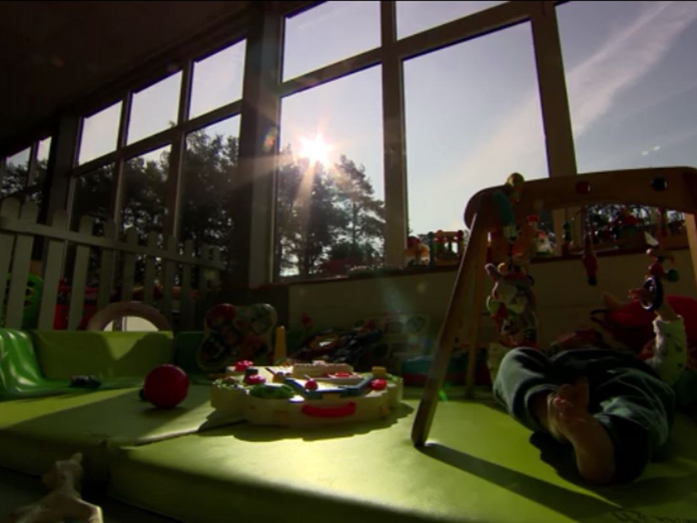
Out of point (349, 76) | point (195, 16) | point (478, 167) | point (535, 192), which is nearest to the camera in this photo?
point (535, 192)

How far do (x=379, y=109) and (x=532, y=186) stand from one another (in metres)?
1.76

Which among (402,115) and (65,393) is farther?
(402,115)

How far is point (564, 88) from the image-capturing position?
5.81 ft

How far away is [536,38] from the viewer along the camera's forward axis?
1874 mm

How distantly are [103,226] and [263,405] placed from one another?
1.66 m

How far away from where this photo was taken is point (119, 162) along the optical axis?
360cm

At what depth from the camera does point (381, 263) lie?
2.08 m

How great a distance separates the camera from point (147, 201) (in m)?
3.25

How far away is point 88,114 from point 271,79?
2440 mm

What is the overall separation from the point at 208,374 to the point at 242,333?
199 millimetres

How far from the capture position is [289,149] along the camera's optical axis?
8.66ft

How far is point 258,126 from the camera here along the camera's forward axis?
263 cm

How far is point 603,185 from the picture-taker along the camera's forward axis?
0.64 meters

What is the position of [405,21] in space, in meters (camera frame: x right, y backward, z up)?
(0.33, -2.36, 1.38)

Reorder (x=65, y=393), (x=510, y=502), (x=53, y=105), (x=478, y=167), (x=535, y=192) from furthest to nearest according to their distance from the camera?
(x=53, y=105), (x=478, y=167), (x=65, y=393), (x=535, y=192), (x=510, y=502)

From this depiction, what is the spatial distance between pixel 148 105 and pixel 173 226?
1.34 metres

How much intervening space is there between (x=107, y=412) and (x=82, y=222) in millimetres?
1306

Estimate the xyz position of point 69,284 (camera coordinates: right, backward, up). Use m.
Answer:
(-1.52, -2.33, -0.13)

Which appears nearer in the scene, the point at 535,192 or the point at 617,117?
the point at 535,192

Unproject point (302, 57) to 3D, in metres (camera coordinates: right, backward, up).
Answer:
(-0.31, -2.77, 1.37)

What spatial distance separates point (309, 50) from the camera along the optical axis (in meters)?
2.76

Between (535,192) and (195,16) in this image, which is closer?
(535,192)
